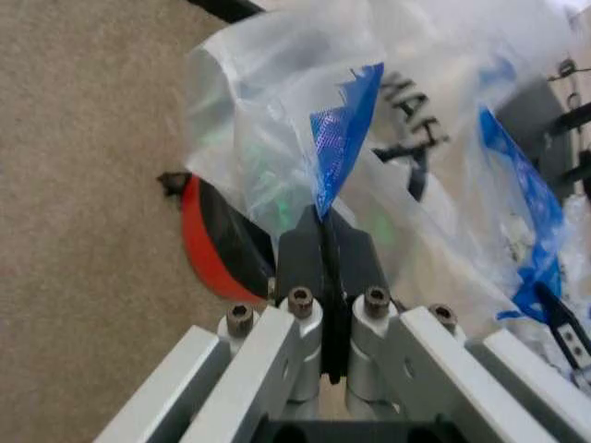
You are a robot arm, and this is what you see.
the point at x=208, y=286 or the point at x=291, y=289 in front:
The point at x=291, y=289.
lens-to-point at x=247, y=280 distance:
33.2 centimeters.
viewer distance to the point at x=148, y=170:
44.5 centimeters.
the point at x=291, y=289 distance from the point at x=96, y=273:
39.0 centimeters.
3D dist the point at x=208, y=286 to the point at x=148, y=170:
15.8 centimeters.
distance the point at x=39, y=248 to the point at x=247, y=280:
26.1 centimeters.
